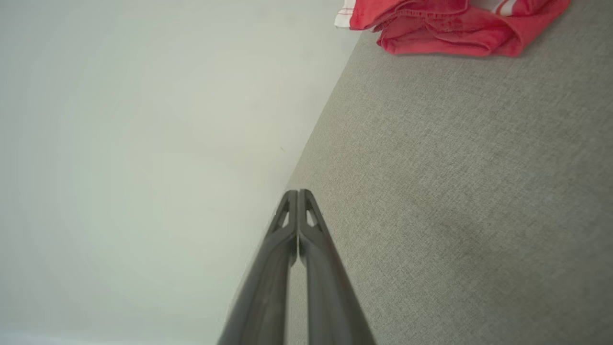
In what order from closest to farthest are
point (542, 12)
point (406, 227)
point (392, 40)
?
point (542, 12) < point (406, 227) < point (392, 40)

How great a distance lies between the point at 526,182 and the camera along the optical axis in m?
0.131

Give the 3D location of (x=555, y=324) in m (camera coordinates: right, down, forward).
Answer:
(0.118, 0.064, 0.104)

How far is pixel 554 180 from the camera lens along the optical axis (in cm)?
12.0

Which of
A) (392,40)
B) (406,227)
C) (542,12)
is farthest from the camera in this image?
(392,40)

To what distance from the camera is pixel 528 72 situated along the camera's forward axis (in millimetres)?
145

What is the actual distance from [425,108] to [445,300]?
16.3 cm

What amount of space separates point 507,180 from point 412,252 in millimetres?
80

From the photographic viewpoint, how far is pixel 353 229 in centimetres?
25.7

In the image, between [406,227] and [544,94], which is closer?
[544,94]

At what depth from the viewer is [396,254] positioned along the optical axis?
0.196m

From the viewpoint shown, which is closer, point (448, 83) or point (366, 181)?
point (448, 83)

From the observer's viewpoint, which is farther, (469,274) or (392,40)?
(392,40)

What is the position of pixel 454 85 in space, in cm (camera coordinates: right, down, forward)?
(12.4, -8.8, 19.5)

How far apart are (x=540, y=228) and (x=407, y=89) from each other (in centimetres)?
17.9

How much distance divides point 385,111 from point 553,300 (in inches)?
8.57

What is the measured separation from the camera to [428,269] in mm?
168

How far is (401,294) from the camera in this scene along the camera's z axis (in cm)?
18.1

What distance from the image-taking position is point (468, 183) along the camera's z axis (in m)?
0.161

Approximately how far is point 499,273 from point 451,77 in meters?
0.162

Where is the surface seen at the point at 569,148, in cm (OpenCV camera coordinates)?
(13.9, -2.2, 11.8)

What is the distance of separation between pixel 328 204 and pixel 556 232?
226mm

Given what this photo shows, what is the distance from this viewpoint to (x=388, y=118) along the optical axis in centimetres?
26.0
